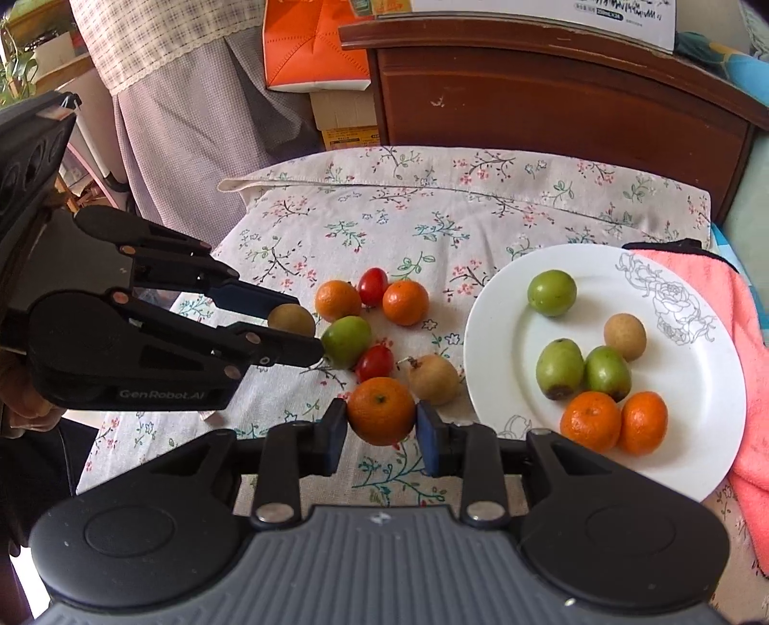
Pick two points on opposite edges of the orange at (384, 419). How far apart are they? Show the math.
Actual size ≈ 2.7 cm
Opposite edges: (365, 380), (396, 442)
Size in the image = √((396 − 365)² + (442 − 380)²) = 69 px
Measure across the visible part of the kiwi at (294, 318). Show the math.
Actual size ≈ 2.5 cm
Opposite edges: (270, 313), (314, 323)
Size in the image = √((314 − 270)² + (323 − 313)²) = 45 px
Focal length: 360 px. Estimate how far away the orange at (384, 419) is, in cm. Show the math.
Depth = focal length × actual size ÷ size in the image = 360 × 2.7 ÷ 69 = 14.1 cm
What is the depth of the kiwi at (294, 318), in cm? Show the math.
Depth = focal length × actual size ÷ size in the image = 360 × 2.5 ÷ 45 = 20.0 cm
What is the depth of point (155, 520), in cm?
4.7
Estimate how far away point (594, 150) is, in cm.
29.7
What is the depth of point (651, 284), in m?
0.209
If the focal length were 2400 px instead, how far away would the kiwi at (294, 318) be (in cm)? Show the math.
Depth = focal length × actual size ÷ size in the image = 2400 × 2.5 ÷ 45 = 133.3 cm
